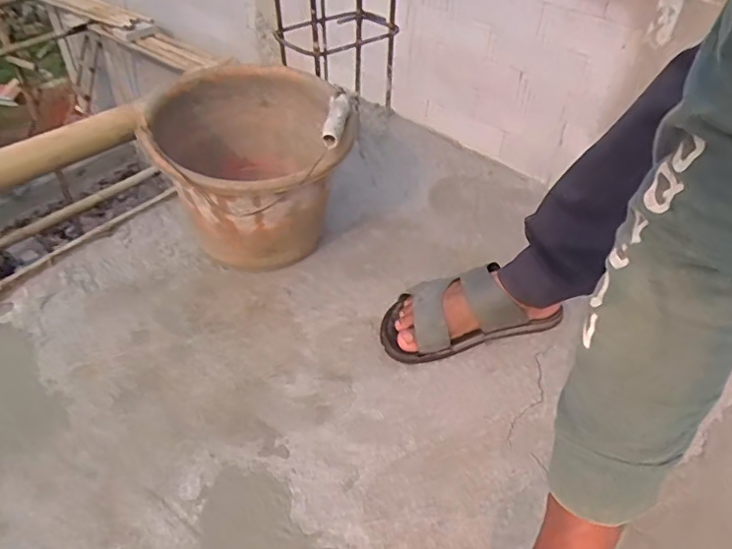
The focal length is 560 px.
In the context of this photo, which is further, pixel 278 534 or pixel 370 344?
pixel 370 344

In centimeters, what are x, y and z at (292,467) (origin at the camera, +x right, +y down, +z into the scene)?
(-7.9, 20.7, 60.3)

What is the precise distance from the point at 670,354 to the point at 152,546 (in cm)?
48.8

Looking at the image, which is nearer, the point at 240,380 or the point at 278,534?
the point at 278,534

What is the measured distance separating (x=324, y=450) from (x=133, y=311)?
0.325m

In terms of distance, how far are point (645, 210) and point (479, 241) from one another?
0.561 metres

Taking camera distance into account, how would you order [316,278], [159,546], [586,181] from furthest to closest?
1. [316,278]
2. [586,181]
3. [159,546]

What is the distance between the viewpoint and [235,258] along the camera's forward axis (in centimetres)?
78.6

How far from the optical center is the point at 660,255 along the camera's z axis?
0.988 feet

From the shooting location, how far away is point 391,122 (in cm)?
109.2

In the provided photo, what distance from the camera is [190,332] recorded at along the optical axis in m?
0.723

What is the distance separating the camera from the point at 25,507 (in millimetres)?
563

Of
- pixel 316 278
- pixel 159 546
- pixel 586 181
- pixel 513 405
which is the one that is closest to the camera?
pixel 159 546

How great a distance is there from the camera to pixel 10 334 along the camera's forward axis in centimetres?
71.5

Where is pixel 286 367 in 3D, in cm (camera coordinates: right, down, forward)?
(-9.8, 11.5, 69.3)

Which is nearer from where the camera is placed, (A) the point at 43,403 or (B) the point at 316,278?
(A) the point at 43,403

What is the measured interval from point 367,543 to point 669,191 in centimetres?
43.4

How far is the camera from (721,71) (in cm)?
25.1

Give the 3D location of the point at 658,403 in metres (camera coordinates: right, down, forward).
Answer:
(0.170, 0.075, 0.326)

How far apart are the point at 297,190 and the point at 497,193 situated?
17.14 inches

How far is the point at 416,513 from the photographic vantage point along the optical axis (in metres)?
0.575

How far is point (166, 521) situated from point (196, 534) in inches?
1.33

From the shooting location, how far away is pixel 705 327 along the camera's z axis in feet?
1.004
